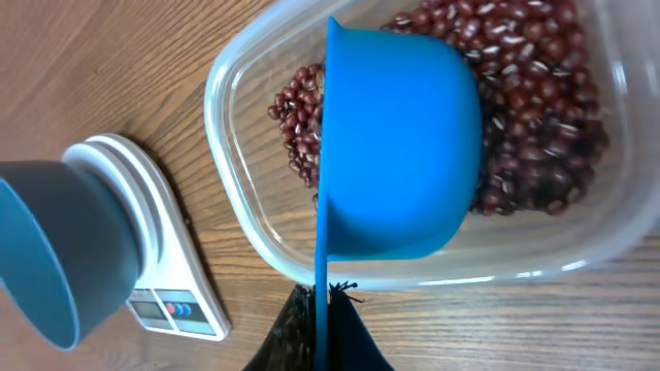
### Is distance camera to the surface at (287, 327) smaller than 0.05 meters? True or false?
false

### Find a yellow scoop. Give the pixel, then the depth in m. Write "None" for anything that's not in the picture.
None

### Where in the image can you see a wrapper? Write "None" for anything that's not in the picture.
None

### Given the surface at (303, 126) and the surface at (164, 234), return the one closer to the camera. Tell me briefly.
The surface at (303, 126), it seems.

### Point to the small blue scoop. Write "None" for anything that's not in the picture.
(397, 155)

